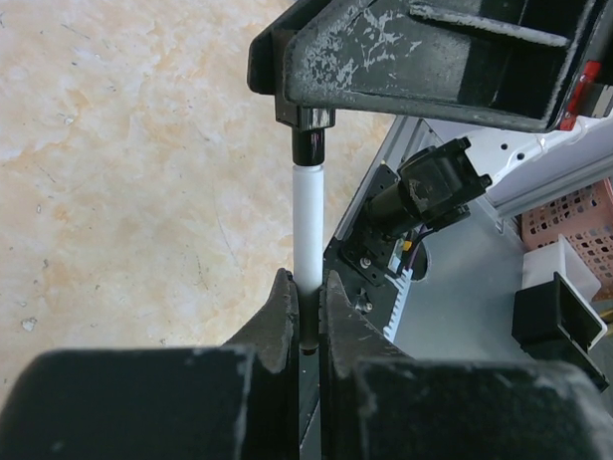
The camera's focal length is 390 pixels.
Give the depth of the white-barrelled pen at [307, 220] relative to the camera. Roughly is fine. -> 11 cm.
Which of the two, the pink basket at [584, 215] or the black pen cap at [307, 145], is further from the camera? -> The pink basket.
Is it pixel [12, 375] or pixel [150, 191] that's closer to the camera? -> Pixel [12, 375].
Estimate how far from the lens pixel [289, 69] is. Roughly is fine. -> 8 cm.
How far from the camera would you say pixel [382, 345] is? Roughly is fine. -> 8 cm.
Who's closer to the camera, pixel [456, 209] or pixel [127, 270]? -> Pixel [127, 270].
Find the distance between pixel [434, 52] and the camera. Roughly is fine. -> 10 cm.
how far is it the white-barrelled pen at [307, 220] to the pink basket at [584, 215]
Roughly is fine. -> 79 cm.
